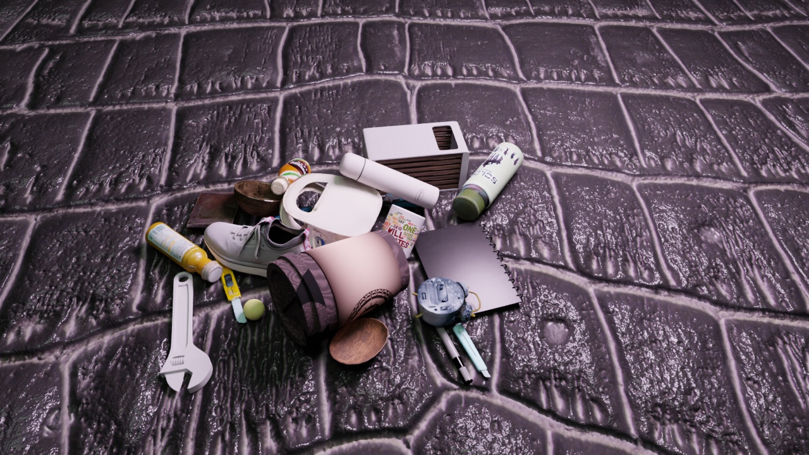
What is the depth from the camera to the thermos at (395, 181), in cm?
126.6
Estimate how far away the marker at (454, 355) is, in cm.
106.7
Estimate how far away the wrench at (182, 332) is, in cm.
108.8
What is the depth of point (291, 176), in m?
1.268
